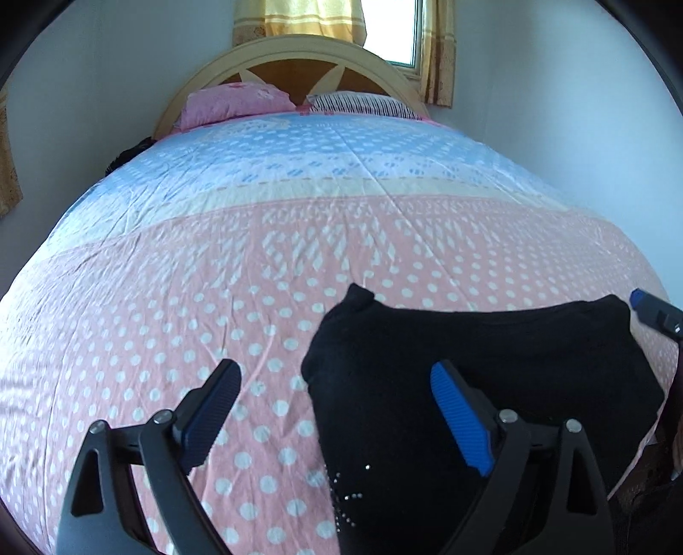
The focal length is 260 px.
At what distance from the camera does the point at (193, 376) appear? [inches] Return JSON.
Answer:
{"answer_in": 5.9}
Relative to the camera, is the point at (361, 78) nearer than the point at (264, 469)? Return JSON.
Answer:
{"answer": false}
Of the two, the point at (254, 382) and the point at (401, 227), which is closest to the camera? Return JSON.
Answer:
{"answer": "point at (254, 382)"}
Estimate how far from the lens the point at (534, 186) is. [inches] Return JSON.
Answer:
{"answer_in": 20.5}
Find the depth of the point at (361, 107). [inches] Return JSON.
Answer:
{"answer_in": 46.2}
